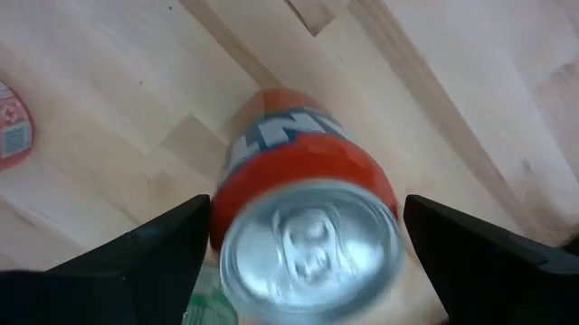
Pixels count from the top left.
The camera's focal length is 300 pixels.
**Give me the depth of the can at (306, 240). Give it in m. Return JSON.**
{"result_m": 0.082}

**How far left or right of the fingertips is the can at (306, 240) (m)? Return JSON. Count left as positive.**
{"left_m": 0.005}

